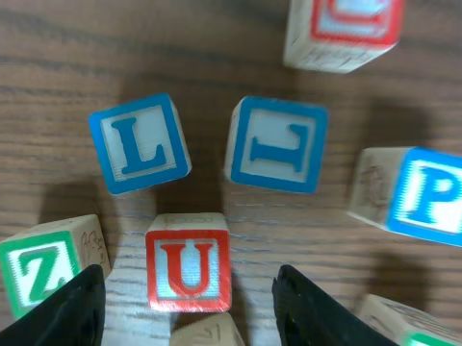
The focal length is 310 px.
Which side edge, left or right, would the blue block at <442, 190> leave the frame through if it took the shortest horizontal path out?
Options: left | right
right
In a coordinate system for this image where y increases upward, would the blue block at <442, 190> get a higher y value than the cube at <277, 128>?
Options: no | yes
no
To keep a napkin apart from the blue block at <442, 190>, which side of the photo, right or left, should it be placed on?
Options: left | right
left
